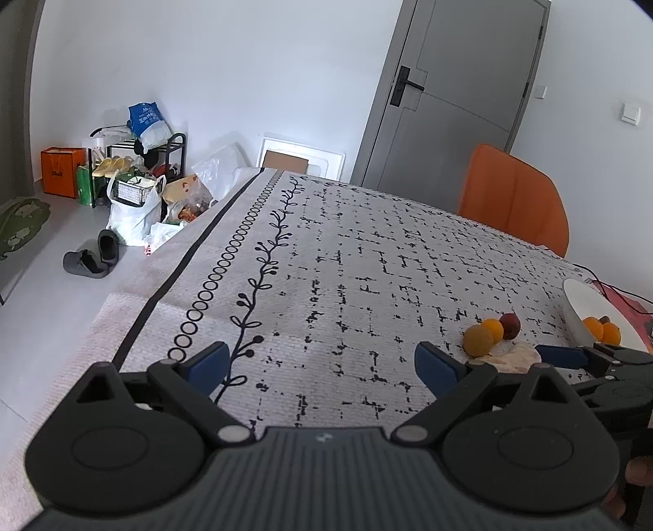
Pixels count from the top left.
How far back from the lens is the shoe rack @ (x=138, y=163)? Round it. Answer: Depth: 142 cm.
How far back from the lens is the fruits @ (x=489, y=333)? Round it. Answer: Depth: 21 cm.
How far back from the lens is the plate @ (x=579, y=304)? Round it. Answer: Depth: 31 cm.
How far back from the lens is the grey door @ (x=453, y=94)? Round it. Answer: Depth: 134 cm.
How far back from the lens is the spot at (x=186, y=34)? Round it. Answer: Depth: 118 cm.
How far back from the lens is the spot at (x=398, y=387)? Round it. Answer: Depth: 18 cm.
